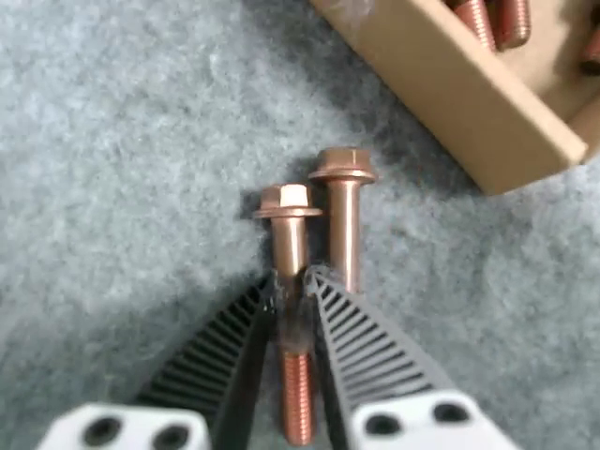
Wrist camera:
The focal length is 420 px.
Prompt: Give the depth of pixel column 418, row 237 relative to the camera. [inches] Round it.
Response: 5in

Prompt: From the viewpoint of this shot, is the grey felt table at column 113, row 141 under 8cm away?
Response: No

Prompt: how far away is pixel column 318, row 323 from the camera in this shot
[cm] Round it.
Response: 11cm

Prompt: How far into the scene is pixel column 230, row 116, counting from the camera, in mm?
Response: 128mm

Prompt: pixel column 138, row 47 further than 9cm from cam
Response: Yes

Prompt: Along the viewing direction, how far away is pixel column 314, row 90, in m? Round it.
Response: 0.13m

